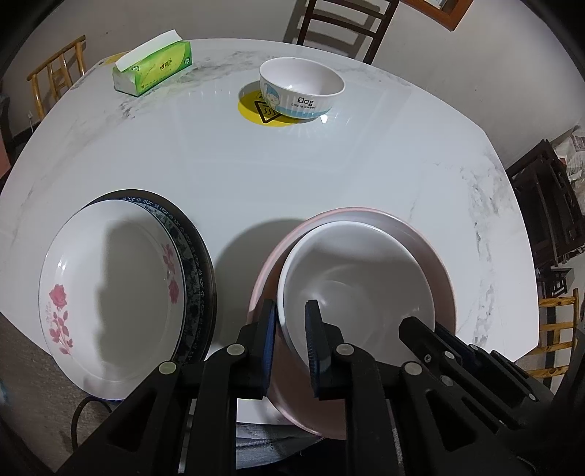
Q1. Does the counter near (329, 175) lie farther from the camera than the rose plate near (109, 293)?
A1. Yep.

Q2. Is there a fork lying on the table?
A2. No, there isn't one.

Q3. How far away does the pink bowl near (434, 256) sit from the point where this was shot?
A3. 14.4cm.

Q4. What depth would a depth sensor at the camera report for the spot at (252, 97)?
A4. 27.9cm.

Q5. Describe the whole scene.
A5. A black gripper reaches over a round, pale table, next to a white bowl sitting inside a pink one. To the left is a white plate with pink flowers on top of a dark dish, and farther back are a green and white box and a small white container on a yellow sticker. Wooden chairs can be seen around the table.

